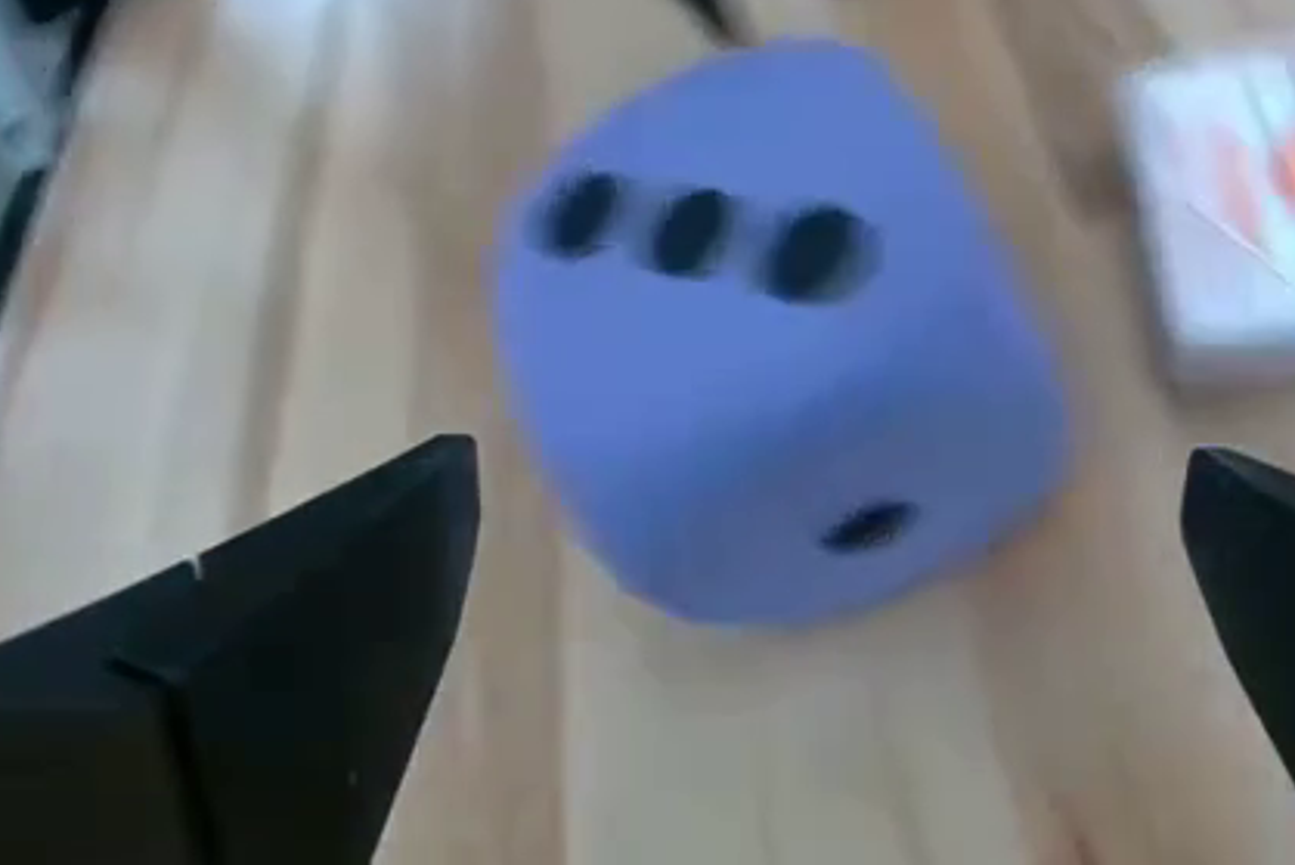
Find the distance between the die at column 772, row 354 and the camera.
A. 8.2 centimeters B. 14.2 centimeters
B
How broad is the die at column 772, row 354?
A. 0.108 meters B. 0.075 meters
B
